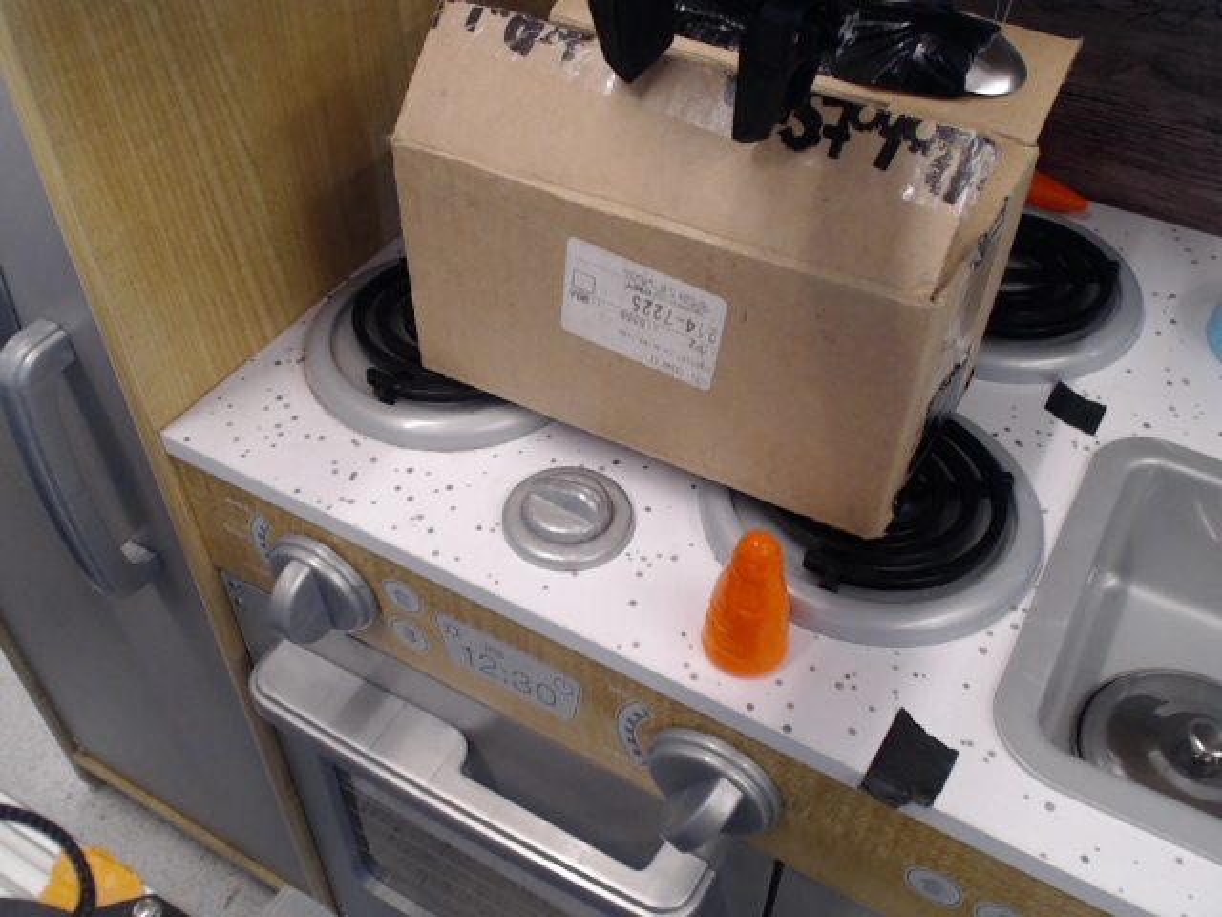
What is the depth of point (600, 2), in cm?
37.1
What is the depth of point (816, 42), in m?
0.34
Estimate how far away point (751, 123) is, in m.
0.37
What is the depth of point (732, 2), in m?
0.35
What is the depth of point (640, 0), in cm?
37.5
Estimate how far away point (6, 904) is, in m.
0.27
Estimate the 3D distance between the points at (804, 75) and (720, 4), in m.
0.04
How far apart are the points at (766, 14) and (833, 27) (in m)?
0.02
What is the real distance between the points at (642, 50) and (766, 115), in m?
0.06
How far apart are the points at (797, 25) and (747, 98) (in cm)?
3.2
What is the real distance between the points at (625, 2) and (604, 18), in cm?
1.0
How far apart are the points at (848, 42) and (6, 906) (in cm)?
31.3
